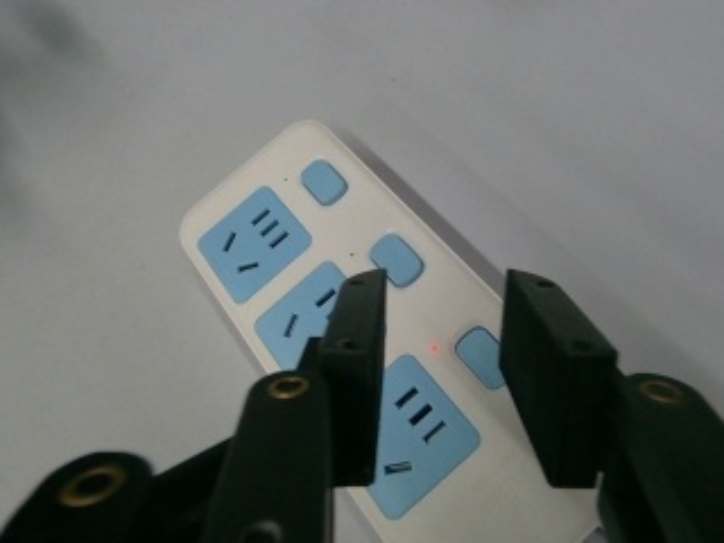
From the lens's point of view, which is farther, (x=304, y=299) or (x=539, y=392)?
(x=304, y=299)

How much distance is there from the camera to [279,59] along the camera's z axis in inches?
9.80

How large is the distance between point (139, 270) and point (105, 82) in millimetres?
125

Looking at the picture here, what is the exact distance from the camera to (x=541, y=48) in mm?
205

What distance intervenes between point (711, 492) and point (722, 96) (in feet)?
0.598

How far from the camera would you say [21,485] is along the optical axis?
8.14 inches

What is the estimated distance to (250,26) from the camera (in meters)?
0.264

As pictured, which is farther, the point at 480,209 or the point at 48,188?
the point at 48,188

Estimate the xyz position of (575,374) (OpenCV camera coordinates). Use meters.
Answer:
(0.032, 0.015, 0.071)

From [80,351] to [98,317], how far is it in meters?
0.016

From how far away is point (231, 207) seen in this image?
0.614ft

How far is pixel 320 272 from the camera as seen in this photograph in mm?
166

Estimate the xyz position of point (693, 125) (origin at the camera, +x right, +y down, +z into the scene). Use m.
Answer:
(0.124, -0.055, 0.174)

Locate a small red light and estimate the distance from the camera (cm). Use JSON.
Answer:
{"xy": [435, 347], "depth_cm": 14.6}

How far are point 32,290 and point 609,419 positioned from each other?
25.9 centimetres

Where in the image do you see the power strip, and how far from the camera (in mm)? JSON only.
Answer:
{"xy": [290, 272], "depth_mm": 169}

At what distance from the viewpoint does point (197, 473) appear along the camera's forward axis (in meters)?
0.067

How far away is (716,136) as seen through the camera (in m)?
0.170

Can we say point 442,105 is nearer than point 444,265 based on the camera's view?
No
